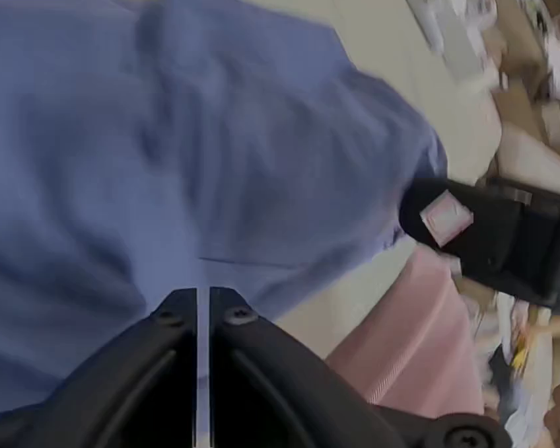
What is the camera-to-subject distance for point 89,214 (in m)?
0.129

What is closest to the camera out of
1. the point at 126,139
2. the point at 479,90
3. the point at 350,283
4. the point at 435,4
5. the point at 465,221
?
the point at 126,139

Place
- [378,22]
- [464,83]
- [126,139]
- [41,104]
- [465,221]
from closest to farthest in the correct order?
[41,104]
[126,139]
[465,221]
[378,22]
[464,83]

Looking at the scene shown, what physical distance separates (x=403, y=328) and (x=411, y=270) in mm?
62

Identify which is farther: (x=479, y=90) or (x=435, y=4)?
(x=479, y=90)

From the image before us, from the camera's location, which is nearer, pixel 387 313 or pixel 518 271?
pixel 518 271

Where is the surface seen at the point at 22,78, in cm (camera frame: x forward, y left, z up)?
(11.4, 9.9, 5.3)

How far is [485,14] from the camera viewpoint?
0.653 metres

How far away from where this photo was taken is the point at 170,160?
0.157 meters

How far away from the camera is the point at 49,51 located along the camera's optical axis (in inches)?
4.78

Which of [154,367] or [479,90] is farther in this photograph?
[479,90]

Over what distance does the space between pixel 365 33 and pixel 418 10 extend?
0.978 feet

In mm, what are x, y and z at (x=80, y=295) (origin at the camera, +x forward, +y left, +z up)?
(127, 72, -30)

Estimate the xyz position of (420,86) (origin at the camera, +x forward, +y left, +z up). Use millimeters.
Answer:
(462, -193, 171)

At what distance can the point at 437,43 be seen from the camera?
0.581 m

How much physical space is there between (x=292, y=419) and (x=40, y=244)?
10.4 cm

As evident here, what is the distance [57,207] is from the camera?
122 millimetres

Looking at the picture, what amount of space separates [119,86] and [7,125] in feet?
0.171

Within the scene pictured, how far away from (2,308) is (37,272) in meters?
0.019

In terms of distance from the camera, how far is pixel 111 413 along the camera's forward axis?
0.059 meters

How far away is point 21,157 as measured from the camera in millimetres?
113

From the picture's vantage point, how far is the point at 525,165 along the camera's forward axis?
1030mm

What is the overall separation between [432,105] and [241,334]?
48.6 cm
